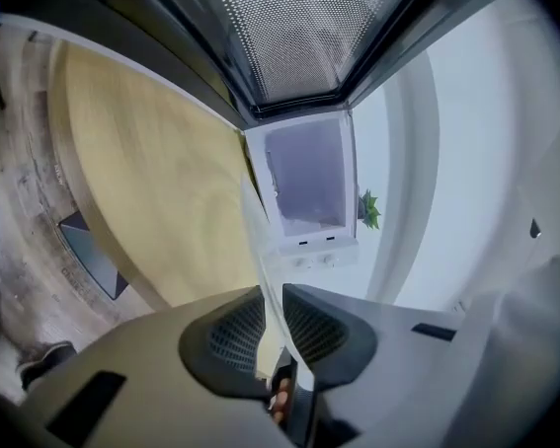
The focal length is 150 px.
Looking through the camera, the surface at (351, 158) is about 13.1 in away.
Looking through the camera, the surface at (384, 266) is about 33.0 in away.
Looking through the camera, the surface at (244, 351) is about 3.3 in away.
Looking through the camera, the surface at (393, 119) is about 19.6 in away.
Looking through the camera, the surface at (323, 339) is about 2.8 in away.
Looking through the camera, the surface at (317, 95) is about 9.5 in away.
